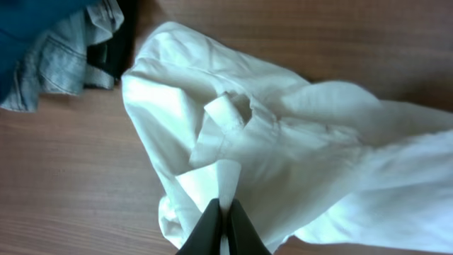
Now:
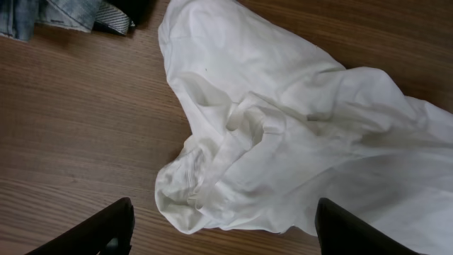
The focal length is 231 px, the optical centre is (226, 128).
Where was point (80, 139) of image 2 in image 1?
[93, 177]
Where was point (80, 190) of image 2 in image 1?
[100, 220]
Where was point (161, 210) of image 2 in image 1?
[165, 234]
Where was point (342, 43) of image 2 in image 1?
[311, 61]
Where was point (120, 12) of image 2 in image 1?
[103, 73]
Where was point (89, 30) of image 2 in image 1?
[80, 94]
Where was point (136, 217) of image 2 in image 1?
[150, 238]
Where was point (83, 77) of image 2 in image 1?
[86, 127]
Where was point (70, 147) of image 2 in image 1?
[86, 185]
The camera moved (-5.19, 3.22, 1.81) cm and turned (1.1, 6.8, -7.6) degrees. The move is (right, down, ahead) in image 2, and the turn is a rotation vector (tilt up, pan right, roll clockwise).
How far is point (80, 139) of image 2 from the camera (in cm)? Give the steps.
Match in image 1: (93, 177)
Lens distortion: small
Without the rotation = (93, 177) rotated by (-1.1, -6.8, 7.6) degrees = (47, 164)
Disparity in x = 47 - 80 = -33 px
Pixels from centre = 47 - 226 = -179 px
Depth = (focal length · move right - pixels from centre · move ahead) / disparity = (231 · (-5.19) - (-179) · 1.81) / (-33) = (-1198.89 - (-323.99)) / (-33) = -874.9 / (-33) = 26.5 cm
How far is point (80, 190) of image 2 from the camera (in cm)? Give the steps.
Match in image 1: (100, 220)
Lens distortion: small
Without the rotation = (100, 220) rotated by (-1.1, -6.8, 7.6) degrees = (48, 212)
Disparity in x = 48 - 80 = -32 px
Pixels from centre = 48 - 226 = -178 px
Depth = (focal length · move right - pixels from centre · move ahead) / disparity = (231 · (-5.19) - (-178) · 1.81) / (-32) = (-1198.89 - (-322.18)) / (-32) = -876.71 / (-32) = 27.4 cm
